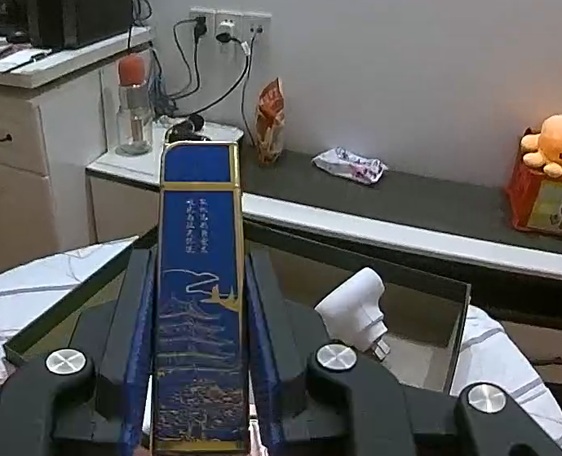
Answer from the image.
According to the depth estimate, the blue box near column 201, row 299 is 4 inches from the camera.
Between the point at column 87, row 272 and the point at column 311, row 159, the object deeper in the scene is the point at column 311, row 159.
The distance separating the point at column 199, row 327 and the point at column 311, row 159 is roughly 53 inches.
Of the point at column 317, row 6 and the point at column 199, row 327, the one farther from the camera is the point at column 317, row 6.
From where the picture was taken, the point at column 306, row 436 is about 3 inches away.
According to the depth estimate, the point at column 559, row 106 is 46 inches from the camera.
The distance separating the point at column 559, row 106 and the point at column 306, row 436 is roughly 54 inches.
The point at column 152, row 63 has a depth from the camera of 56 inches.
